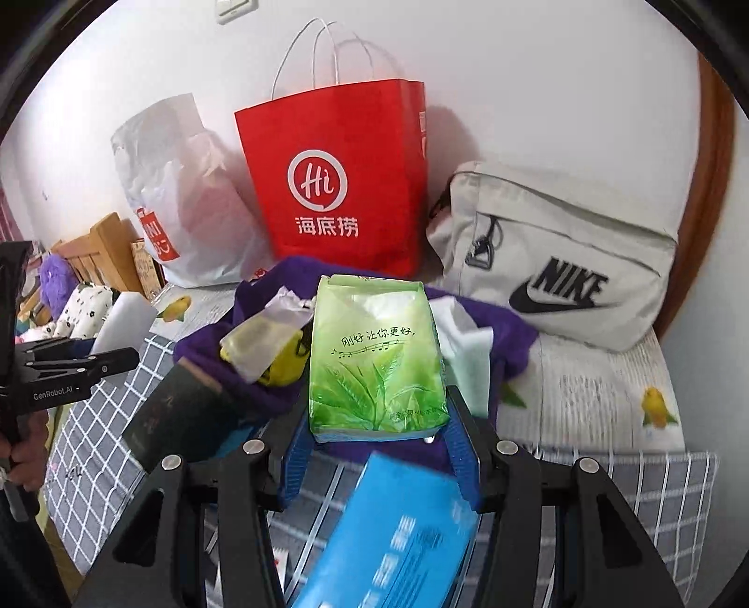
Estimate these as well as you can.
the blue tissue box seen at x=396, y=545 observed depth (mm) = 138
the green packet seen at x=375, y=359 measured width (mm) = 53
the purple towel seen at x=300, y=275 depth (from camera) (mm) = 410
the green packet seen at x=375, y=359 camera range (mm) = 113
